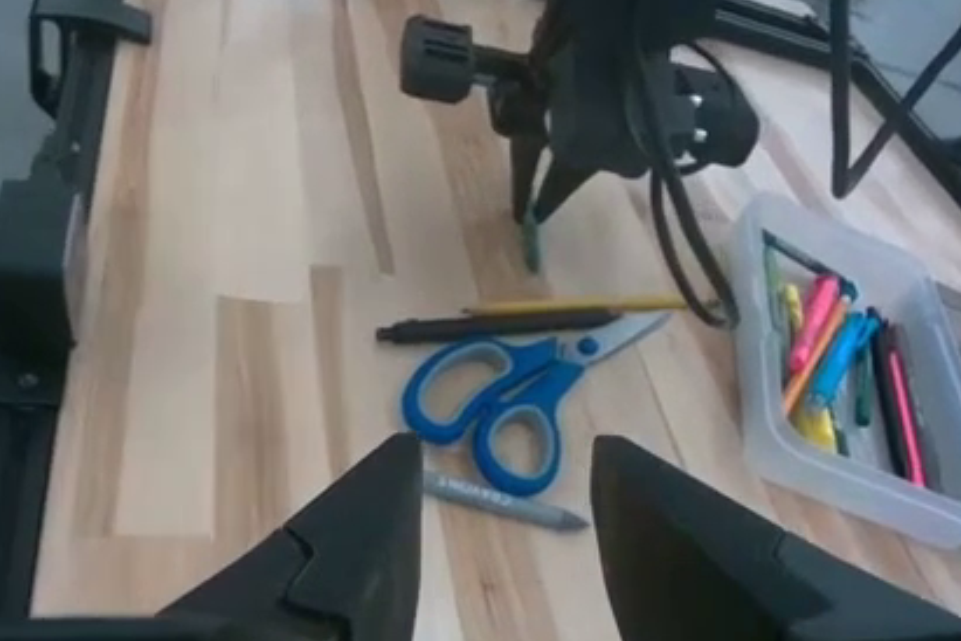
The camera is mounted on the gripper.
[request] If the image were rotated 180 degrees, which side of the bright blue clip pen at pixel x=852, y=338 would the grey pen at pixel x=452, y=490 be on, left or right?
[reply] Right
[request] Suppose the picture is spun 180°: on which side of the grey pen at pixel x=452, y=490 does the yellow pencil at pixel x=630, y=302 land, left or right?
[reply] Left
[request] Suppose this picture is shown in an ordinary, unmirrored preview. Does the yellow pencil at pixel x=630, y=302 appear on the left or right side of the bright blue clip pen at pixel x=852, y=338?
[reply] Left
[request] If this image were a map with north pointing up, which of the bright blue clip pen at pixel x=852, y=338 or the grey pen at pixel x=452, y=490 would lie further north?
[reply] The bright blue clip pen
